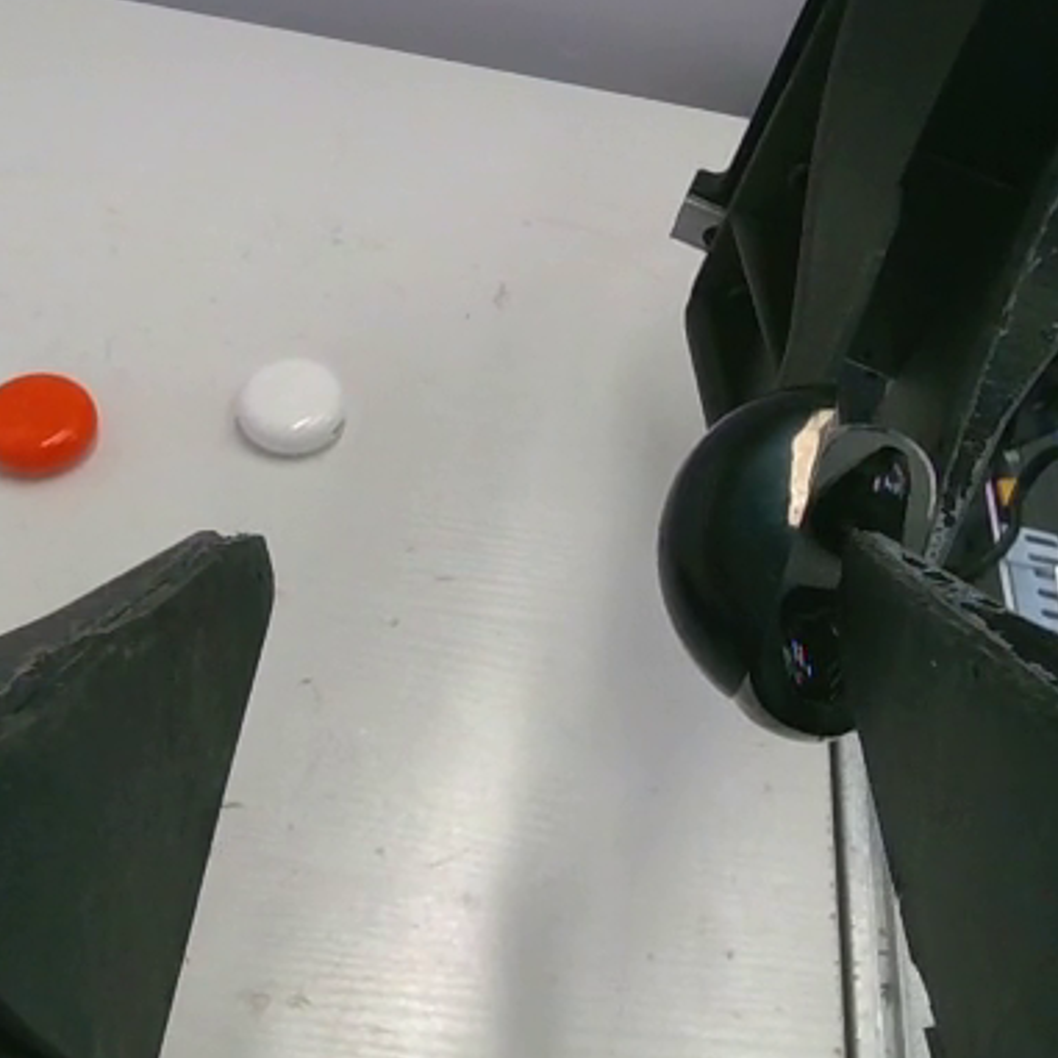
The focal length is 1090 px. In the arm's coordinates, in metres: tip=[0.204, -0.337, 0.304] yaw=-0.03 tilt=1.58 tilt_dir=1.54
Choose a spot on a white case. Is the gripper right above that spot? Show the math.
White case: at (290, 406)
Spot straight below the gripper: (439, 1023)
Offset right in the image ≈ -0.086 m
Offset up in the image ≈ 0.242 m
Image right, in the arm's axes = (cos(yaw), sin(yaw)) = (cos(-0.03), sin(-0.03)) = (1.000, -0.030)
Image up, in the arm's axes = (-sin(yaw), cos(yaw)) = (0.030, 1.000)
Move = offset right × image right + offset up × image up = -0.086 × (1.000, -0.030) + 0.242 × (0.030, 1.000) = (-0.079, 0.245) m
Goal = tip + move = (0.204, -0.337) + (-0.079, 0.245) = (0.125, -0.092) m
Distance to move = √((-0.079)² + 0.245²) = 0.257 m
Lined up (within 0.02 m)? 0.257 ≥ 0.02, so no
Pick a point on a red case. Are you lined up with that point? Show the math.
Red case: at (37, 423)
Spot straight below the gripper: (439, 1023)
Offset right in the image ≈ -0.190 m
Offset up in the image ≈ 0.215 m
Image right, in the arm's axes = (cos(yaw), sin(yaw)) = (cos(-0.03), sin(-0.03)) = (1.000, -0.030)
Image up, in the arm's axes = (-sin(yaw), cos(yaw)) = (0.030, 1.000)
Move = offset right × image right + offset up × image up = -0.190 × (1.000, -0.030) + 0.215 × (0.030, 1.000) = (-0.184, 0.221) m
Goal = tip + move = (0.204, -0.337) + (-0.184, 0.221) = (0.020, -0.116) m
Distance to move = √((-0.184)² + 0.221²) = 0.288 m
Lined up (within 0.02 m)? 0.288 ≥ 0.02, so no
